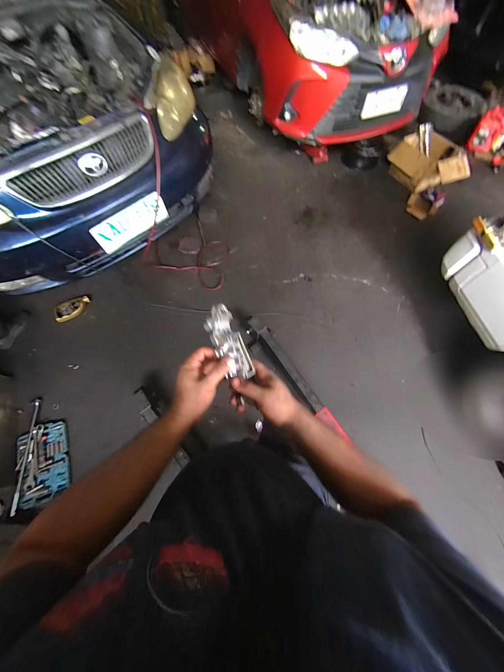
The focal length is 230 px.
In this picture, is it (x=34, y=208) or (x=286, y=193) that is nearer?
(x=34, y=208)

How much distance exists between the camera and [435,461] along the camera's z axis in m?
1.356

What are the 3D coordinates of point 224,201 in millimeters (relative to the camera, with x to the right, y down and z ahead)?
(-309, -1505, 2536)

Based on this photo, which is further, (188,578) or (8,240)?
(8,240)

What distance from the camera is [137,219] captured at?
4.051 ft

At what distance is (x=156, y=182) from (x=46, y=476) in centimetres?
184.8

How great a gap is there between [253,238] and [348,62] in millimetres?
1540

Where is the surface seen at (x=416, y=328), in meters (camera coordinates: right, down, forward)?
(1.282, -0.061, 1.764)

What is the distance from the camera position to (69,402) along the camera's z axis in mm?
1653

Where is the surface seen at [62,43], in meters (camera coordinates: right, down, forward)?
(-1.097, -1.689, 1.310)

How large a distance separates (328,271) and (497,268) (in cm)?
99.0

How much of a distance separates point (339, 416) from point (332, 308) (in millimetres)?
829

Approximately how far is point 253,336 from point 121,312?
119.4cm

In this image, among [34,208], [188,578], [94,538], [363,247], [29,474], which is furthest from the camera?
[363,247]

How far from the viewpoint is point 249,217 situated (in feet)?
8.280

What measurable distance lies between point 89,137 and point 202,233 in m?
1.186

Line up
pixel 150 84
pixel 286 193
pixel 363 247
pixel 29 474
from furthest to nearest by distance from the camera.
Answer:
1. pixel 286 193
2. pixel 363 247
3. pixel 29 474
4. pixel 150 84

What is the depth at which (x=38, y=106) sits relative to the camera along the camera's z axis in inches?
56.18

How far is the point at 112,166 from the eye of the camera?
42.71 inches

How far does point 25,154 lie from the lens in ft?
3.190

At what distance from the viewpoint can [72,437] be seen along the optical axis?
168.9cm

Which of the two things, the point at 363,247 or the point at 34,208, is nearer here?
the point at 34,208

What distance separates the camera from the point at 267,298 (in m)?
1.794
